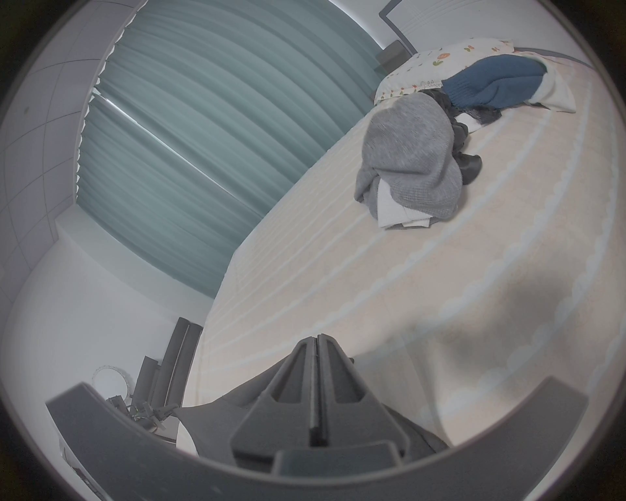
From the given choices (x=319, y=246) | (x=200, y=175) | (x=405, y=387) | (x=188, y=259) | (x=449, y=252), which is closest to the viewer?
(x=405, y=387)

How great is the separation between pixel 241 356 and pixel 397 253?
42.8 cm

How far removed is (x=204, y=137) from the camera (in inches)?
38.32

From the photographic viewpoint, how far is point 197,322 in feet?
6.34

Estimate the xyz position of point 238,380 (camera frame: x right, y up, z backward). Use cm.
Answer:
(-17.6, -30.7, -31.9)

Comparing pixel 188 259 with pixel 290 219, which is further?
pixel 188 259

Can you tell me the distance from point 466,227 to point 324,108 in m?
1.28

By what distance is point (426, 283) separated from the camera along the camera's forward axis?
16.7 cm

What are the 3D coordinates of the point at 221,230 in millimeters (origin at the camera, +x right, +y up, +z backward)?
(-891, 200, -1532)

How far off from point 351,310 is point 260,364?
230mm

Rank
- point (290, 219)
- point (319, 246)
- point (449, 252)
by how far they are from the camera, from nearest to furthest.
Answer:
point (449, 252) < point (319, 246) < point (290, 219)

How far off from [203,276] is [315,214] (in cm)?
207.4

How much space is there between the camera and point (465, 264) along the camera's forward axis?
0.14 m

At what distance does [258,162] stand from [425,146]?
1264 millimetres

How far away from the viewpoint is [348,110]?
1009 millimetres

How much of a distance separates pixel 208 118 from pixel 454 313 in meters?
1.53

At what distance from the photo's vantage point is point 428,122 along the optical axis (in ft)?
0.53

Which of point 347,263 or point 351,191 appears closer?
point 347,263

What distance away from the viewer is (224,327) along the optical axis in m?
0.57

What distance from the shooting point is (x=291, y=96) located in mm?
901

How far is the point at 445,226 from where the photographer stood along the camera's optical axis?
0.18 metres

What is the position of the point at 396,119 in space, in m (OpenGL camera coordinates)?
(0.123, 0.191, -0.193)

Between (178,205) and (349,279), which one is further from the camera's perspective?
(178,205)
